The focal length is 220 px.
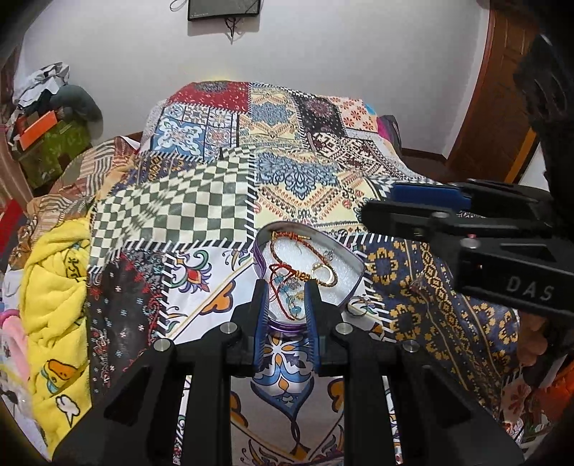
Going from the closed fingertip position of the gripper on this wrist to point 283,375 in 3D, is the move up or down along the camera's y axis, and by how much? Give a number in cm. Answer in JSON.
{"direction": "down", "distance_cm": 7.5}

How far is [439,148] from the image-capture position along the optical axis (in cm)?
173.4

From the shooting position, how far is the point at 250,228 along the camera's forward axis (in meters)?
0.234

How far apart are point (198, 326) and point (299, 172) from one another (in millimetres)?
210

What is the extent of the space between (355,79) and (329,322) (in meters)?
1.599

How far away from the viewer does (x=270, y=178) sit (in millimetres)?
258

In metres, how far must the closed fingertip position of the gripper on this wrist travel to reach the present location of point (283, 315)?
0.043

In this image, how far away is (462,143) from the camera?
1.466 m

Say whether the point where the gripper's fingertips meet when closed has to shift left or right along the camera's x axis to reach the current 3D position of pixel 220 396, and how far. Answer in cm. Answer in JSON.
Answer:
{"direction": "left", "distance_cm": 1.9}

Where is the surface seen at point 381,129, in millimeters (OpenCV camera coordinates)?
(331, -357, 671)

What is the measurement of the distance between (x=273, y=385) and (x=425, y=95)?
202.1 cm

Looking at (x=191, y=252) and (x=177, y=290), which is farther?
(x=191, y=252)

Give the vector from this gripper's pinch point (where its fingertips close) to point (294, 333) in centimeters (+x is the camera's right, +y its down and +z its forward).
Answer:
(0.5, 4.5, 2.8)

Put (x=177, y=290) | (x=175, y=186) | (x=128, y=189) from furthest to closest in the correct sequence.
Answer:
(x=128, y=189)
(x=175, y=186)
(x=177, y=290)

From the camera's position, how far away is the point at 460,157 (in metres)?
1.531

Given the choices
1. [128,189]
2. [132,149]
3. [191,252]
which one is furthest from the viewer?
[132,149]

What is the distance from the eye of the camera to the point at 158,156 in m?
0.382

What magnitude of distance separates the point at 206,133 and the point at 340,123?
39.3 centimetres

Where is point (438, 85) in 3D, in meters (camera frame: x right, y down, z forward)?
(1.255, -1.212, 1.203)

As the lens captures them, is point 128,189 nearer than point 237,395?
No

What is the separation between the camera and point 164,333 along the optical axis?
0.150 m

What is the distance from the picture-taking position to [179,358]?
0.063 m

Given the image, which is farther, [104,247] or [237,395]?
[104,247]

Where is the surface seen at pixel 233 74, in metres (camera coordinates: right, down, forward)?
(-0.334, -0.948, 1.057)

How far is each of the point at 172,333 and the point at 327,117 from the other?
0.659 metres

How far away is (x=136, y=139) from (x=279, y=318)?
3.005 feet

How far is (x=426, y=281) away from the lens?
0.226 m
